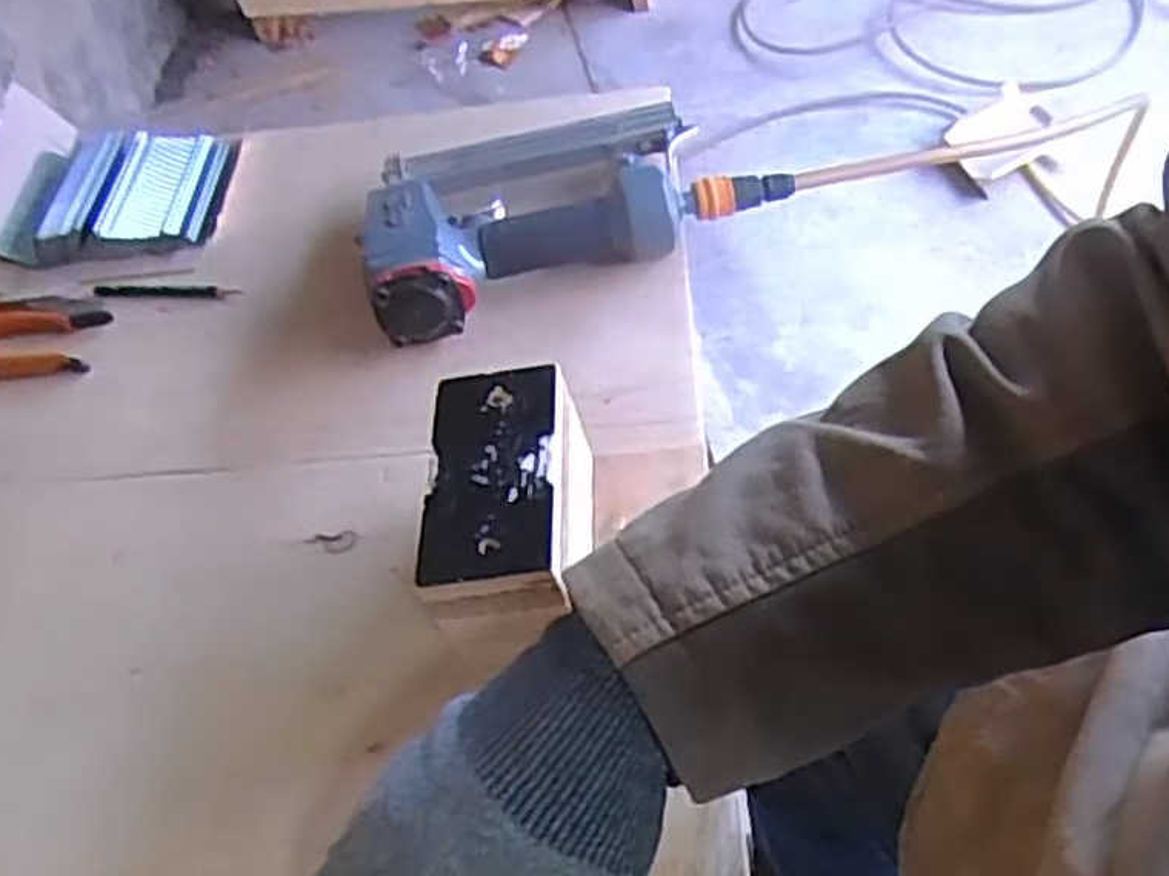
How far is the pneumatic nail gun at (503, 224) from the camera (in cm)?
68.1
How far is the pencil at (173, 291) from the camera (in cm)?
68.6
